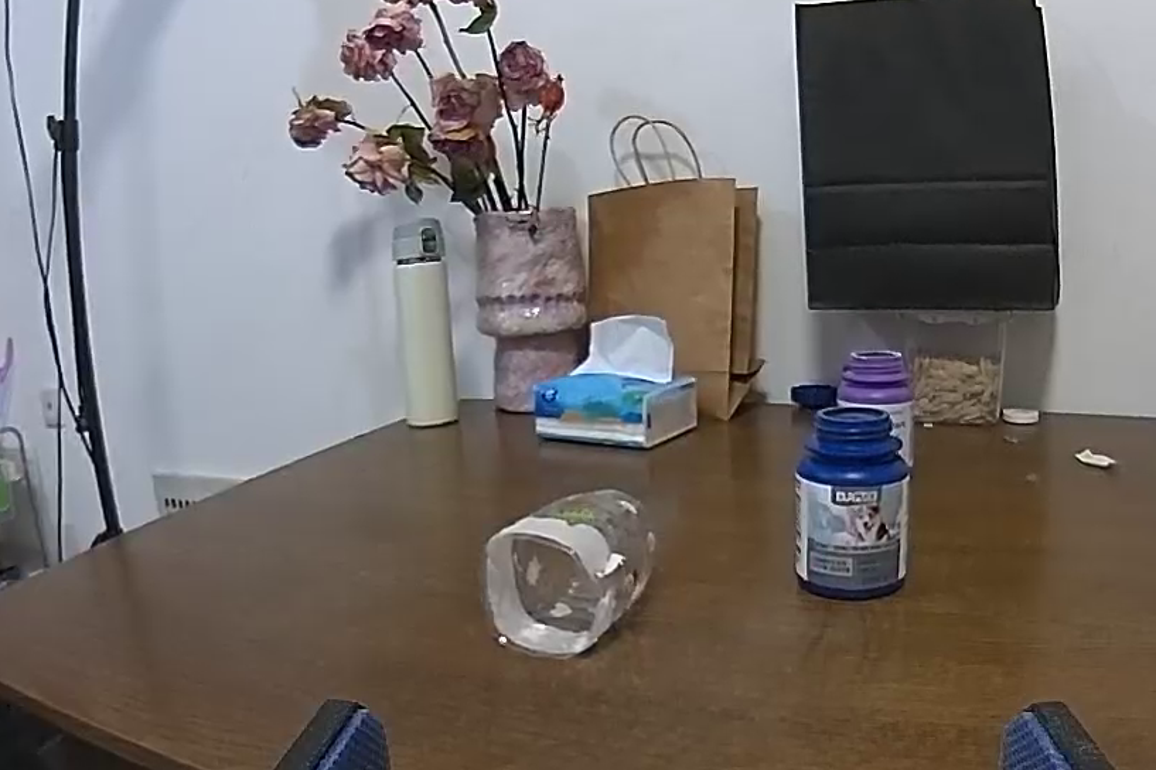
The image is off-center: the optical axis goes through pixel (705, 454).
I need the 3D location of the blue bottle in the camera's coordinate frame (x right, y down, z forward). What is it in centimeters?
(8.5, 2.1, 45.3)
